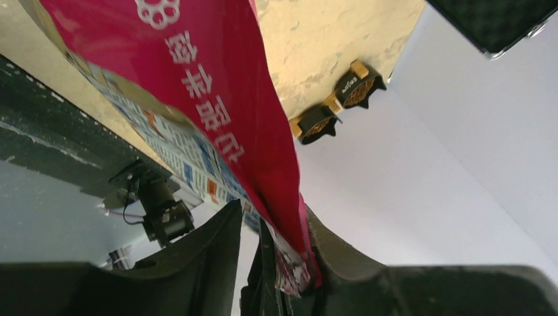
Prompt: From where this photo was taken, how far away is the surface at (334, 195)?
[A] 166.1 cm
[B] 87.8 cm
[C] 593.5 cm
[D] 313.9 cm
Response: [B] 87.8 cm

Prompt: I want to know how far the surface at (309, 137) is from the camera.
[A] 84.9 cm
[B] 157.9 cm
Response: [A] 84.9 cm

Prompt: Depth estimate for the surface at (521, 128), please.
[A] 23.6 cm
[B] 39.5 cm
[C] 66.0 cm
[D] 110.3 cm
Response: [C] 66.0 cm

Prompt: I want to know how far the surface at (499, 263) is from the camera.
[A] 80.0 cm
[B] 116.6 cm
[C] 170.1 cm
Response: [A] 80.0 cm

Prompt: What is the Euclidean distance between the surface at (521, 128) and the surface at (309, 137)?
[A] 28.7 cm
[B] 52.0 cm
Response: [B] 52.0 cm

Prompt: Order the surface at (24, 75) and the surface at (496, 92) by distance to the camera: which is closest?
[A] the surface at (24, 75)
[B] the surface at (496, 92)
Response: [A] the surface at (24, 75)

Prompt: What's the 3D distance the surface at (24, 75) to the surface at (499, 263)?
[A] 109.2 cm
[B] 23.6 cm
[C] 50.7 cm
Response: [A] 109.2 cm

